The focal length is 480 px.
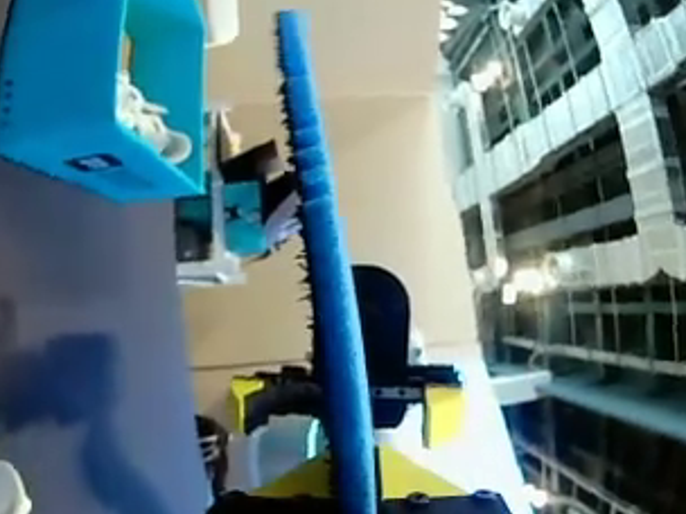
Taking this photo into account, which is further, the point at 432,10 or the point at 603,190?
the point at 603,190

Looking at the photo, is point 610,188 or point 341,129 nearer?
point 341,129

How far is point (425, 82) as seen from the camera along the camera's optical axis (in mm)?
2775

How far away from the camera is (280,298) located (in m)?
2.43

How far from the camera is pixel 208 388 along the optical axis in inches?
90.12

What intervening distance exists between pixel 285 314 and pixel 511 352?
610.3cm

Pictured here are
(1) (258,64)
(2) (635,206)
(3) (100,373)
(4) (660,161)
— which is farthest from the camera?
(2) (635,206)

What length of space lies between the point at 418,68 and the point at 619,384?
503.2 cm

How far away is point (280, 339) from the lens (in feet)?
7.83

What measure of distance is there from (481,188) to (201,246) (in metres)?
6.33

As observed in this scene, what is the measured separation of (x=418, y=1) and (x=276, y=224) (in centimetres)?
152.7

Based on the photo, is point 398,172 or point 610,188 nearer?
point 398,172

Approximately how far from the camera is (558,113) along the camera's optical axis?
5.71 meters

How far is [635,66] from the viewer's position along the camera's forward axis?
168.37 inches

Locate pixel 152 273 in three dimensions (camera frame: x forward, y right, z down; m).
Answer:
(0.836, -0.353, 0.030)

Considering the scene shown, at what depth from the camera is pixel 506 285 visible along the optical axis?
290.80 inches

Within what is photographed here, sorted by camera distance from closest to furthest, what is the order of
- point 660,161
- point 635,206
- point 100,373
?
point 100,373 < point 660,161 < point 635,206

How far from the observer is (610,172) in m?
5.36

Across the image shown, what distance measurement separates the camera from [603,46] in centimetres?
465.2

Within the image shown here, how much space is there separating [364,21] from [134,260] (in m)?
2.19

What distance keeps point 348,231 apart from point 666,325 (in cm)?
466.2

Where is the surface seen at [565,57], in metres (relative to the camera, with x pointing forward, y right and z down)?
(5.657, 3.019, -2.773)

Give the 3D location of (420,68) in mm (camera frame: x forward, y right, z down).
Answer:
(2699, 458, -1138)
